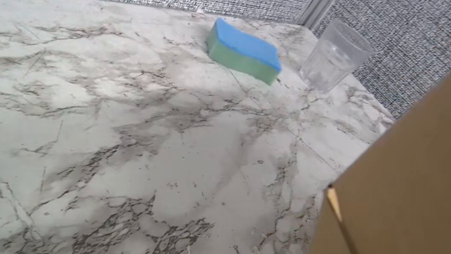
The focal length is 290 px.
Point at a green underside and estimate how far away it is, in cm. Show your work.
Pixel: (229, 58)
Edges: (206, 40), (272, 82)
Size in pixels = sqrt((272 - 206)^2 + (82 - 40)^2) = 78 px
Actual size ≈ 11.6 cm
Distance from the camera = focal length * actual size / size in pixels = 290 * 11.6 / 78 = 43.1 cm
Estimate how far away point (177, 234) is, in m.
0.234
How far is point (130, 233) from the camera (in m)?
0.217
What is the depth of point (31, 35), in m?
0.293
